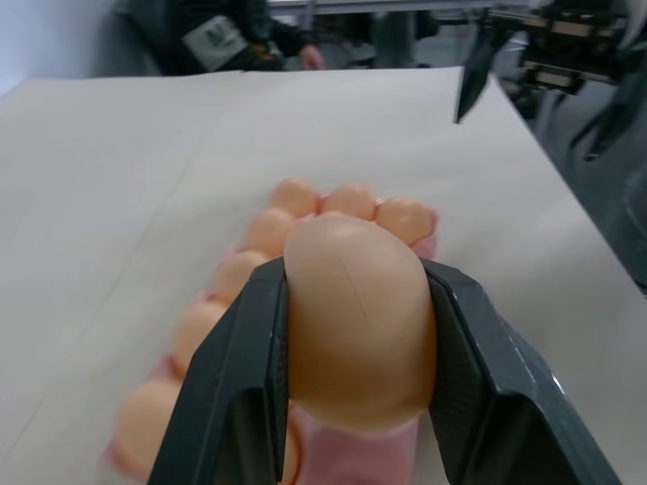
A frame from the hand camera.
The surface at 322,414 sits 8 cm from the camera.
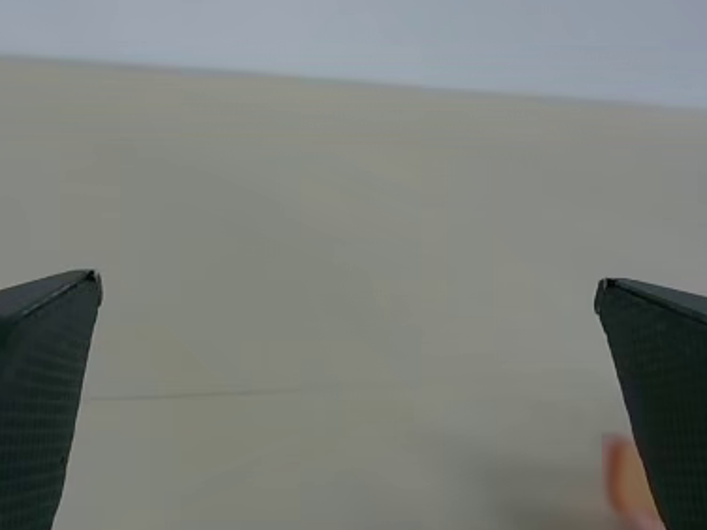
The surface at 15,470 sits 7 cm from the camera.
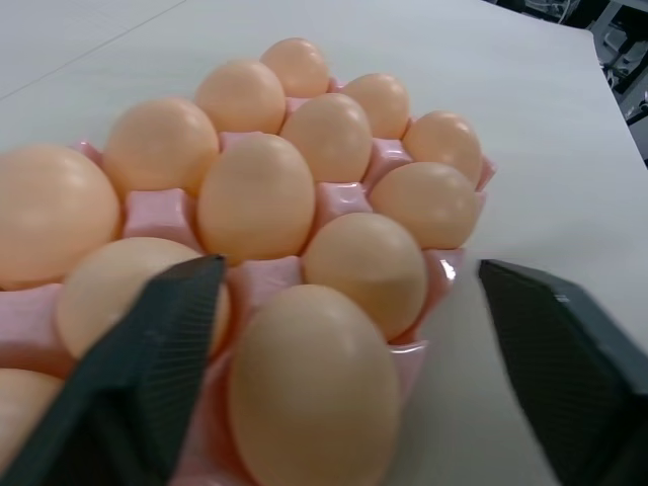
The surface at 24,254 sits 11 cm from the camera.
